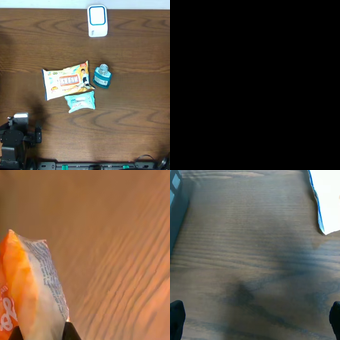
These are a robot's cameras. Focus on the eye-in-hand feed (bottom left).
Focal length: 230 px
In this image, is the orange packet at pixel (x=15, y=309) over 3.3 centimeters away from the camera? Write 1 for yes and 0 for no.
1

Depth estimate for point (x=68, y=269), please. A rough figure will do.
I'd say 19 centimeters.

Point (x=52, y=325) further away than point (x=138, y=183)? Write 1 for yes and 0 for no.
0

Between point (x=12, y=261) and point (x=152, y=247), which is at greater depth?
Point (x=152, y=247), by depth.

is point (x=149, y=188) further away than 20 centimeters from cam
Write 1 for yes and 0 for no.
1

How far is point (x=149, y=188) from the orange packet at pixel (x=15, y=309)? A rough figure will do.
Close to 21 centimeters.

